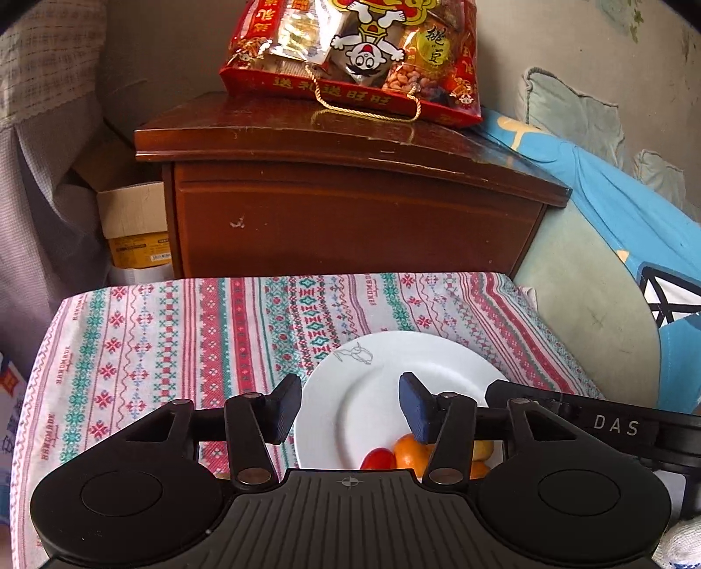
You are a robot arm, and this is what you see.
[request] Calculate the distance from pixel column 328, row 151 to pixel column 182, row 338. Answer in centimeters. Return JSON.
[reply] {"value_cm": 21.0}
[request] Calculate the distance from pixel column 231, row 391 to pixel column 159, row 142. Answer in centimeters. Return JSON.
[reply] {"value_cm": 21.6}
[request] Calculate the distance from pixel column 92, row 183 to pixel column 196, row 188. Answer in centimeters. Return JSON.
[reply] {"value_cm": 25.4}
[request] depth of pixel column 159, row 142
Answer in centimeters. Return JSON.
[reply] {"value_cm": 21.5}
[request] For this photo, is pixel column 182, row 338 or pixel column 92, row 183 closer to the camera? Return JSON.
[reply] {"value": "pixel column 182, row 338"}
